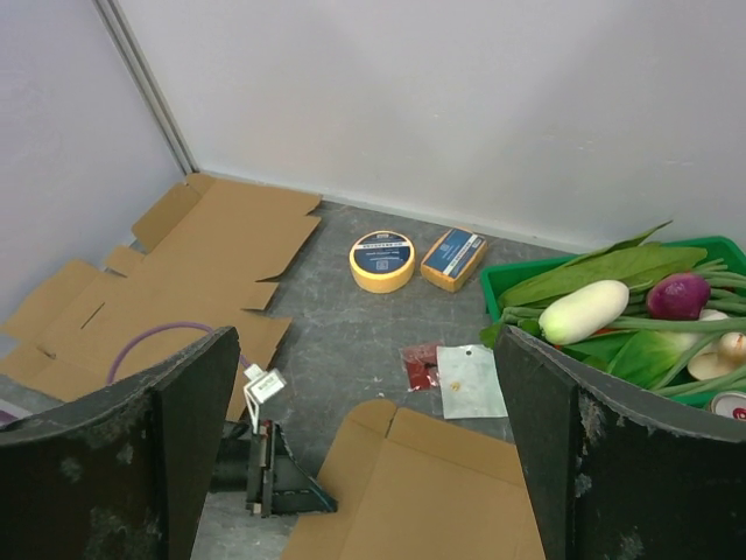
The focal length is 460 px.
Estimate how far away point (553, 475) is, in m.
0.105
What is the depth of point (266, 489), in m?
0.489
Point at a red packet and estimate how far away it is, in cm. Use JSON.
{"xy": [421, 358], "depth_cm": 66.2}
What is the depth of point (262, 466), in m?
0.497
